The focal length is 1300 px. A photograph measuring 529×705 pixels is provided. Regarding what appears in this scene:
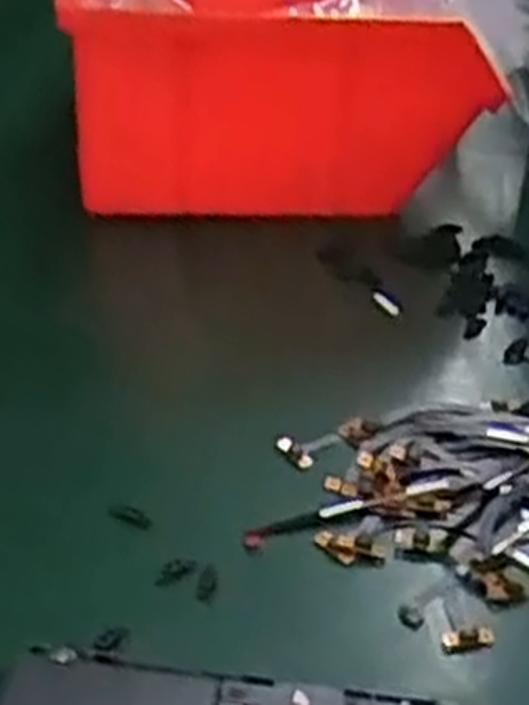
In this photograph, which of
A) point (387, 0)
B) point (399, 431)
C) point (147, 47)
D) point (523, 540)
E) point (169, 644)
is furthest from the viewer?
point (387, 0)

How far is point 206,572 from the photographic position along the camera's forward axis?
283 millimetres

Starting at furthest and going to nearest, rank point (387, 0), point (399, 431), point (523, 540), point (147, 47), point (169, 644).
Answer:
1. point (387, 0)
2. point (147, 47)
3. point (399, 431)
4. point (523, 540)
5. point (169, 644)

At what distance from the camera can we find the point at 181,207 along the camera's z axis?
412 mm

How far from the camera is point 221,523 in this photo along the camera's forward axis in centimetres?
29.7

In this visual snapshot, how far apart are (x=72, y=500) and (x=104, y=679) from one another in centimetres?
7.4

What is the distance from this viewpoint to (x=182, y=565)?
0.933 ft

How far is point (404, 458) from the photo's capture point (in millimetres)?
316

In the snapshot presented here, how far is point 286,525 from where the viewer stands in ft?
0.971

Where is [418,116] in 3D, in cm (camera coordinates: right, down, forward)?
(4.6, -7.0, 39.6)

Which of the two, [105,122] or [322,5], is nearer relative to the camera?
[105,122]

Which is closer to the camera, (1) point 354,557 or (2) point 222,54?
(1) point 354,557

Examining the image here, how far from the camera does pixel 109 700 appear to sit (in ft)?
0.748

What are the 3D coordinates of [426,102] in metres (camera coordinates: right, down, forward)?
(0.048, -0.074, 0.394)

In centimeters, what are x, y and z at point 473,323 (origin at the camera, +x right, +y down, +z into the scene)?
(6.0, -0.8, 37.3)

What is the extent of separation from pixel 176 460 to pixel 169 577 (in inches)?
1.74

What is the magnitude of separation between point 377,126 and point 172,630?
18.7cm

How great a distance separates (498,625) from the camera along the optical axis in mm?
271

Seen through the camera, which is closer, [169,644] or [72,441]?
[169,644]

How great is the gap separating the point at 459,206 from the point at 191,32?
139 millimetres

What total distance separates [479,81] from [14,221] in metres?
0.148

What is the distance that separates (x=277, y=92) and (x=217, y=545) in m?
0.155

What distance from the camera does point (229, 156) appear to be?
0.403 meters
